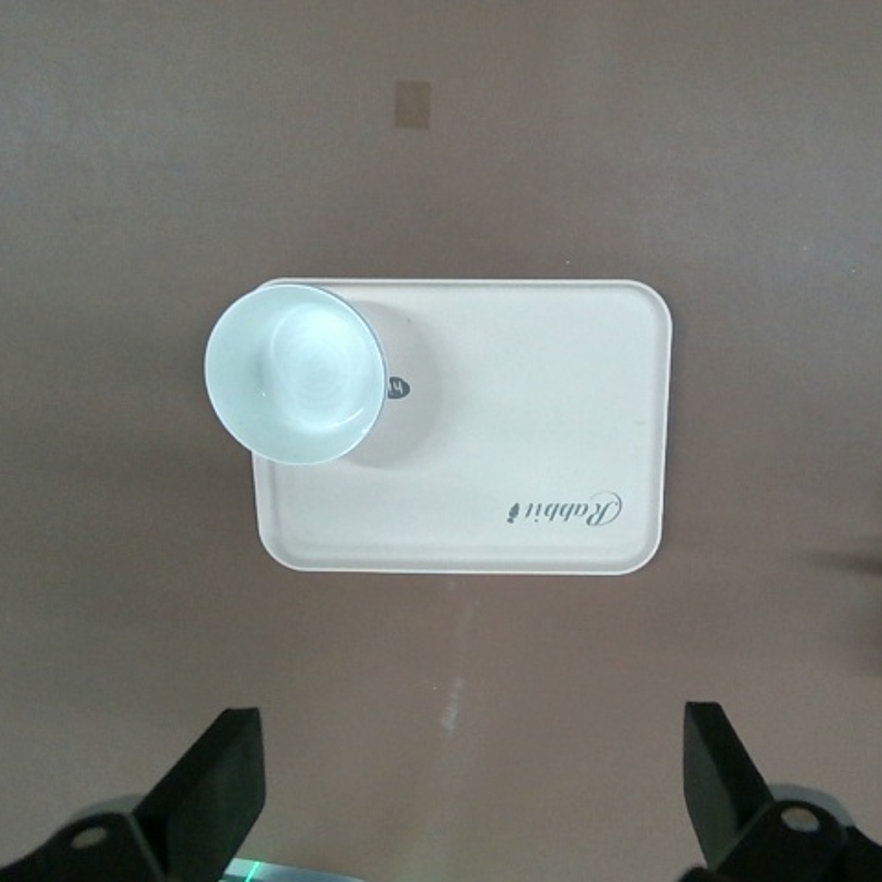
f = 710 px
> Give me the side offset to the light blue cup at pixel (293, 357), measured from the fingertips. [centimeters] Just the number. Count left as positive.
15.1
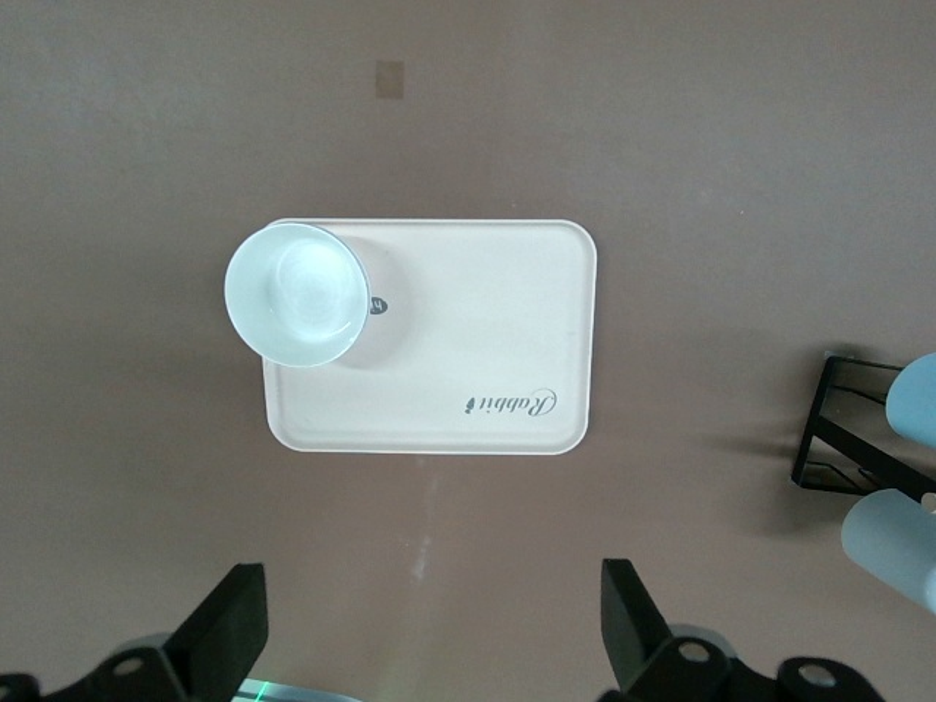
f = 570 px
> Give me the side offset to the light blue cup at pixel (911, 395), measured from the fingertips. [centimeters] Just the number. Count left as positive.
-34.9
